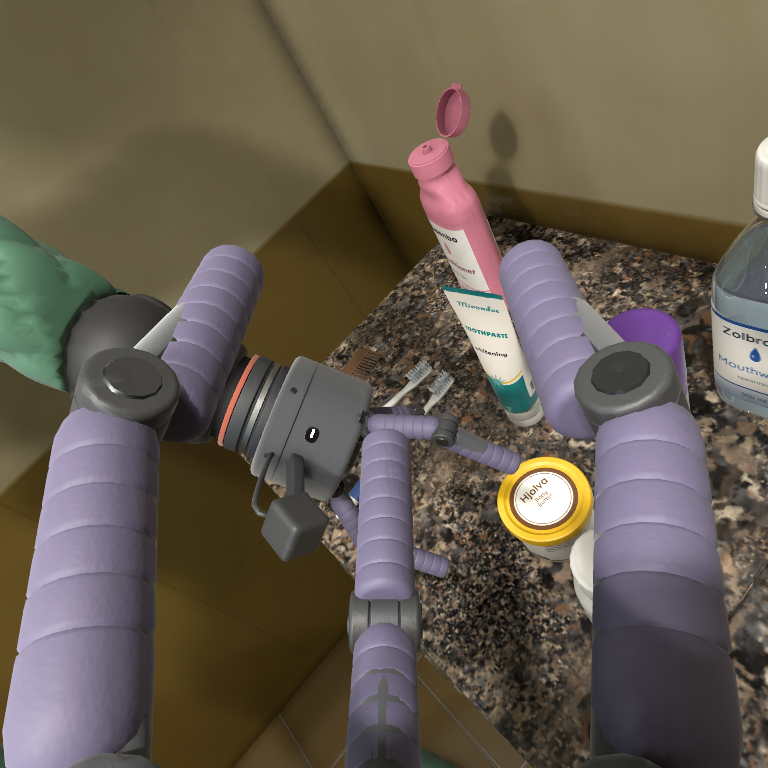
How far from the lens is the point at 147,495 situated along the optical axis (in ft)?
0.240

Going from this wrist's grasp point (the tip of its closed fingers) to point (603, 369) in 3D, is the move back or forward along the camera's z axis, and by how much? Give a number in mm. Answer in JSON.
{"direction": "back", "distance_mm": 49}

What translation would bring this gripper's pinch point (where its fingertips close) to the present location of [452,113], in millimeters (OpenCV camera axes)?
(63, -244, 386)

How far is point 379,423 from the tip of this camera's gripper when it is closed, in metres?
0.204

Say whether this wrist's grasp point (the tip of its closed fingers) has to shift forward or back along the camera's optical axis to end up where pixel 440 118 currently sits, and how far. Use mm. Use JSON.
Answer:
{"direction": "forward", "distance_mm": 395}

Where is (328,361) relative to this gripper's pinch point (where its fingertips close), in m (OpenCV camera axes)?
(-0.070, -0.024, 0.582)

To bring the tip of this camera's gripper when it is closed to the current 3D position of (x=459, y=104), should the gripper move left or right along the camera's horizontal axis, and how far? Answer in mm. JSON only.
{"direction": "right", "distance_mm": 69}

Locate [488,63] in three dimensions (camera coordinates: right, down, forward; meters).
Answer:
(0.104, -0.318, 0.554)

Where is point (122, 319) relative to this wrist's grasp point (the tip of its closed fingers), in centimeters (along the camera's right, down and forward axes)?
(-15.0, -3.2, 19.2)

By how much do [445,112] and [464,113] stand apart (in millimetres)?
39

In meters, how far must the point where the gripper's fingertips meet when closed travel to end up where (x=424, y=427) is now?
0.193

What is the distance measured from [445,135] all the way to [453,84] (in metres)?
0.042

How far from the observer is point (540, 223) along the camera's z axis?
690mm

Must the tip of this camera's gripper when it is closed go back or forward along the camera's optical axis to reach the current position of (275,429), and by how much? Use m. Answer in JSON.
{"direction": "forward", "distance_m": 0.194}

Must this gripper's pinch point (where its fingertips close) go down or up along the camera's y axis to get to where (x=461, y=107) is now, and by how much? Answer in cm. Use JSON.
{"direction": "up", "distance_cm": 23.7}

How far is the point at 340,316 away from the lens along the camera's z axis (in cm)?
102.4

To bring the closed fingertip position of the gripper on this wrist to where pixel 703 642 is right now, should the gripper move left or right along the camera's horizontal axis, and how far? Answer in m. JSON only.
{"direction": "right", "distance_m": 0.032}

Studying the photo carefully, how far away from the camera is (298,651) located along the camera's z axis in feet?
4.319

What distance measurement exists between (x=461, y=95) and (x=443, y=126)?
0.040m

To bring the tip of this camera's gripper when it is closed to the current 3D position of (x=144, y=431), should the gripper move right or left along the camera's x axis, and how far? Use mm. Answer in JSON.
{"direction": "left", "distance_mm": 34}
